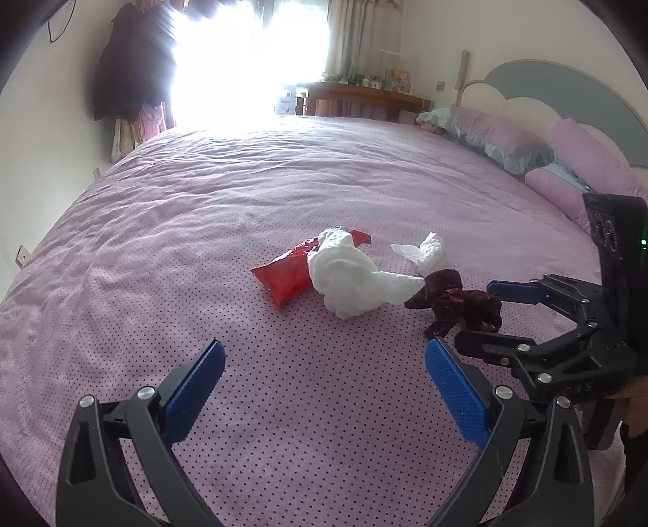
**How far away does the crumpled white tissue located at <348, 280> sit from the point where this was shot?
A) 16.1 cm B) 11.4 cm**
A) 16.1 cm

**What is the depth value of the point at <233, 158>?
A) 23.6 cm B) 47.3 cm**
B) 47.3 cm

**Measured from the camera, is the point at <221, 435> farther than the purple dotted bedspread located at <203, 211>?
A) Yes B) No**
B) No

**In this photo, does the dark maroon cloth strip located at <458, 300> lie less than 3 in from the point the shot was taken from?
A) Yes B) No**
B) No

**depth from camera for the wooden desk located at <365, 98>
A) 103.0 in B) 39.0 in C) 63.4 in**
C) 63.4 in

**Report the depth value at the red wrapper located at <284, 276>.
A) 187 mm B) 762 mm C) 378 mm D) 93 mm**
A) 187 mm

